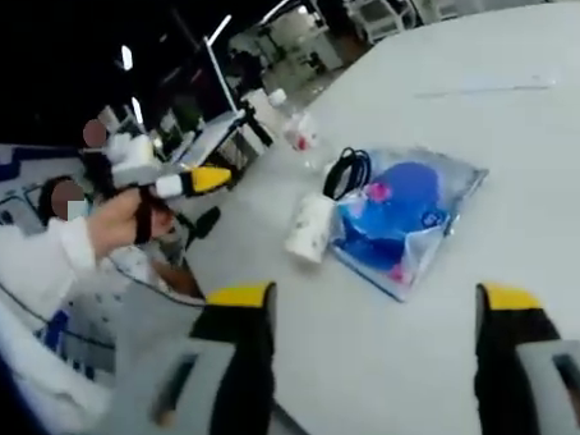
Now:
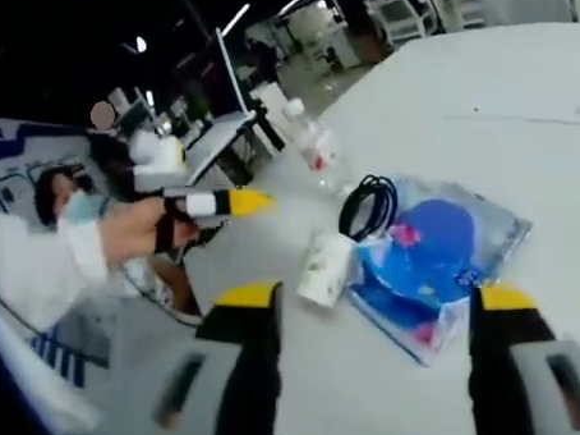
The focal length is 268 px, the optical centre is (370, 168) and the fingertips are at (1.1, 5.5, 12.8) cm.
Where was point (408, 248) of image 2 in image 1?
[381, 203]
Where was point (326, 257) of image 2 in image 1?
[309, 216]
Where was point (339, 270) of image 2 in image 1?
[321, 227]
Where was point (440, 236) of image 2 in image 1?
[408, 189]
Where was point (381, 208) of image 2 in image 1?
[357, 175]
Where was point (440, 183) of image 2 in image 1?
[408, 149]
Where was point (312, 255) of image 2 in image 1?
[297, 216]
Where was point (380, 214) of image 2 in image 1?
[356, 179]
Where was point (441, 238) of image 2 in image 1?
[409, 191]
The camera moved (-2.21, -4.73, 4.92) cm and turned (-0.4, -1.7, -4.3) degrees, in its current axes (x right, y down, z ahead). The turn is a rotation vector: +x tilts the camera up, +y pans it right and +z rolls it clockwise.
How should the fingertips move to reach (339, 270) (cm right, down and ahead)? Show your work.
In image 1: (321, 227)
Lens distortion: too large to triangulate
Estimated depth: about 28.2 cm
Right of the camera: about -3.4 cm
Down from the camera: about 11.3 cm
Offset = (right, down, depth) - fingertips = (-3.4, 11.3, 28.2) - (1.1, 5.5, 12.8) = (-4.5, 5.8, 15.4) cm
Between the fingers? no
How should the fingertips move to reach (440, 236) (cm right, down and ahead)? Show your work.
In image 1: (408, 189)
Lens distortion: small
Without the rotation = (408, 189) rotated by (0.4, 1.7, 4.3) degrees = (414, 190)
Disparity in y = 190 - 236 = -46 px
Pixels from centre = 190 - 168 = 22 px
Depth = (focal length * move down - pixels from centre * move ahead) / disparity = (268 * (-4.73) - 22 * 4.92) / (-46) = (-1267.64 - 108.24) / (-46) = -1375.88 / (-46) = 29.9 cm
Right of the camera: about 8.2 cm
Down from the camera: about 7.9 cm
Offset = (right, down, depth) - fingertips = (8.2, 7.9, 29.9) - (1.1, 5.5, 12.8) = (7.1, 2.4, 17.1) cm
Between the fingers? no
